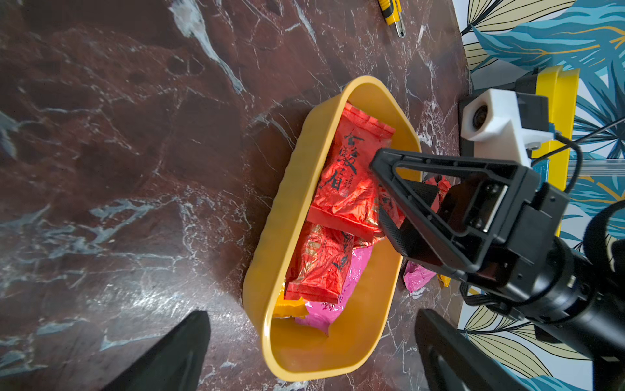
1. Give the up/down error between the gripper's forward axis and the mustard-yellow plastic storage box at (302, 354), measured in the wrist camera view. Tell me briefly.
114 mm down relative to the gripper axis.
2. If the hand keeps moving straight where it points, how far until the fingertips are level with the mustard-yellow plastic storage box at (302, 354)? Tell me briefly.
49 mm along the approach axis.
3. What left-right shift would put the TCP in line with the mustard-yellow plastic storage box at (302, 354)? Tell me briefly.
Estimate: 7 mm left.
